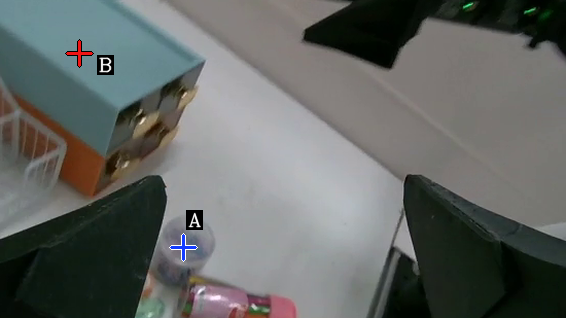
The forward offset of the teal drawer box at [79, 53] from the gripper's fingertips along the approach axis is 25.2 cm.
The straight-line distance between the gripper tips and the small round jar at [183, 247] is 32.7 cm.
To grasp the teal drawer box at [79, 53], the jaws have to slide left.
